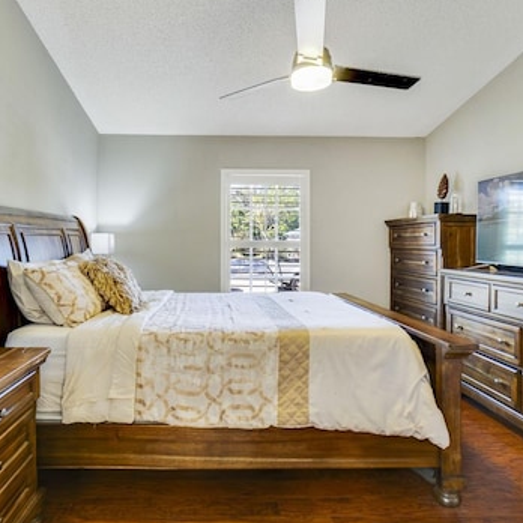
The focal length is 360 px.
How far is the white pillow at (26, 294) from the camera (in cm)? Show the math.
Edge pixels: (11, 260), (39, 324)
Real span ~ 36.4 cm
Span in pixels = sqrt((39 - 11)**2 + (324 - 260)**2) = 70 px
Depth = focal length * real span / span in pixels = 360 * 36.4 / 70 = 187.2 cm
